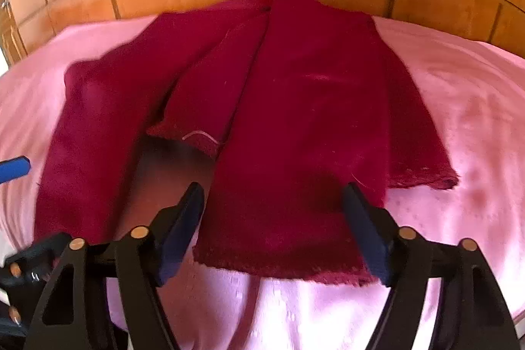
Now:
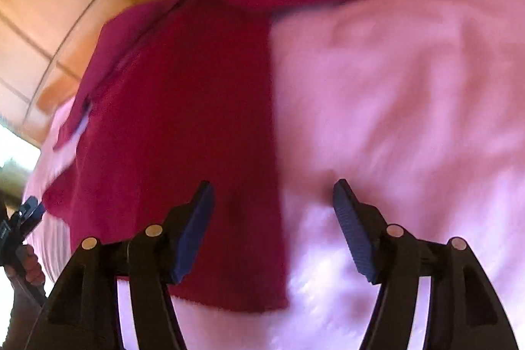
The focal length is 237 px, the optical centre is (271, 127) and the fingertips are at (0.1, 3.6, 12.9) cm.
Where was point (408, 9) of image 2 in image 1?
[464, 75]
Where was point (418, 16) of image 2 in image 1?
[468, 81]
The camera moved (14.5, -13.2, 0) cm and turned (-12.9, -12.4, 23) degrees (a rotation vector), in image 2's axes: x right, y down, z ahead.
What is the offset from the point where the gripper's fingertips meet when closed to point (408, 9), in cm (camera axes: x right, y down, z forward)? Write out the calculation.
Match in image 1: (464, 75)
Lens distortion: too large to triangulate
Depth ≈ 15.8 cm
Right of the camera ≈ 11.6 cm
Down from the camera ≈ -10.0 cm
Offset = (right, down, depth) - fingertips = (11.6, -10.0, 15.8) - (0.1, 3.6, 12.9) = (11.5, -13.6, 2.9) cm
If I closed now, would that point be between the fingertips? no
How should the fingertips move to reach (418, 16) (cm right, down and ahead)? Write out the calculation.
Match in image 1: (468, 81)
Lens distortion: too large to triangulate
Depth ≈ 15.0 cm
Right of the camera ≈ 12.0 cm
Down from the camera ≈ -9.0 cm
Offset = (right, down, depth) - fingertips = (12.0, -9.0, 15.0) - (0.1, 3.6, 12.9) = (11.9, -12.6, 2.1) cm
If I closed now, would that point be between the fingertips? no
